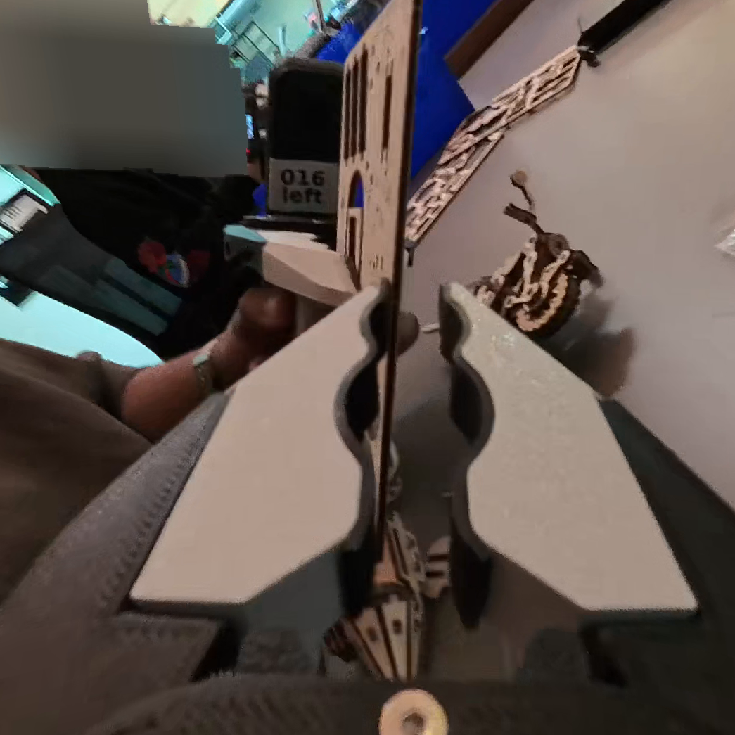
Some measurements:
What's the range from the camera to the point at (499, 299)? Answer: ~29 cm.
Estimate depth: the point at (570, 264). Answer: ~25 cm.
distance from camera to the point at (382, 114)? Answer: ~16 cm.
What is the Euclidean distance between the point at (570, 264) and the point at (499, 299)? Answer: ~4 cm.
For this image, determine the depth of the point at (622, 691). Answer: ~5 cm.
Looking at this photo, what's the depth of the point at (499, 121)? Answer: ~56 cm.
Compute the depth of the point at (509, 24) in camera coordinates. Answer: ~79 cm.
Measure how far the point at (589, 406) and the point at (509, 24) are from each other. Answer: ~88 cm.
